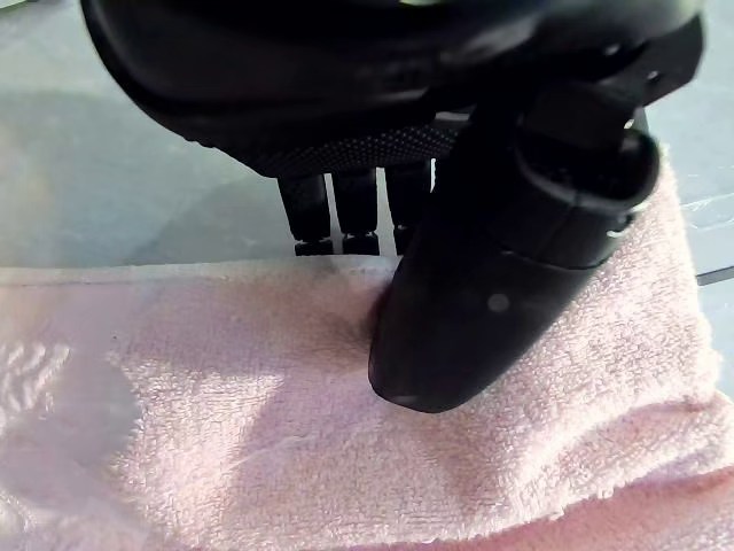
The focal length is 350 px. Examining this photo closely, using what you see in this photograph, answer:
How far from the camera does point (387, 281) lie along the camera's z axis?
10.2cm

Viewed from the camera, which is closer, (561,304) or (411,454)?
(561,304)

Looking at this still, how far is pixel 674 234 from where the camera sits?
8.7 cm

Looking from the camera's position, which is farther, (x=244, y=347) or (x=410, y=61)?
(x=244, y=347)

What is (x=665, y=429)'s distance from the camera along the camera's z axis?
0.09 m

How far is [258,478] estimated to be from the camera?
0.10m

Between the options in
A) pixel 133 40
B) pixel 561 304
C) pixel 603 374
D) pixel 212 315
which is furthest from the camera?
pixel 212 315

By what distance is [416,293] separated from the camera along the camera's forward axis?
7.5 centimetres

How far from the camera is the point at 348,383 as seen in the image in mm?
105

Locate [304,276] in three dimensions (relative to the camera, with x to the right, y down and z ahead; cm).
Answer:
(-2.4, -0.4, 10.6)

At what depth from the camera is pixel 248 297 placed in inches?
4.20

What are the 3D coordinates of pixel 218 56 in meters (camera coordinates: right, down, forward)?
(-0.022, -0.031, 0.046)

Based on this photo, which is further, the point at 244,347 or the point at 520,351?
the point at 244,347

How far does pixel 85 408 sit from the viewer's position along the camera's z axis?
0.377 ft

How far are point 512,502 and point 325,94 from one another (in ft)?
0.35

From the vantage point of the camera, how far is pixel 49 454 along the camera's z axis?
0.375ft

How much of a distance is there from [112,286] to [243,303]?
0.05 m

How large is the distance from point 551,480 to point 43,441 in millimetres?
162

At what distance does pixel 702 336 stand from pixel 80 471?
0.612ft

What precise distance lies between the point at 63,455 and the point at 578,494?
0.527 feet

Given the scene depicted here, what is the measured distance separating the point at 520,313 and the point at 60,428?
15.0 cm

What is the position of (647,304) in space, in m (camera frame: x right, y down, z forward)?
(0.065, 0.004, 0.086)

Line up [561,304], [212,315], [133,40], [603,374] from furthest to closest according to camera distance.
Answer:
1. [212,315]
2. [603,374]
3. [561,304]
4. [133,40]
